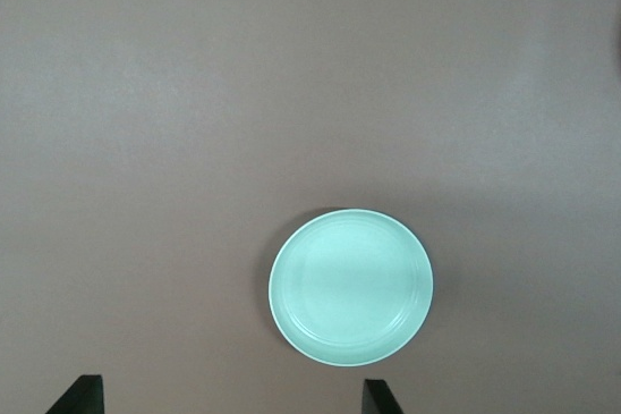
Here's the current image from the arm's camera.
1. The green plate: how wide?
0.199 m
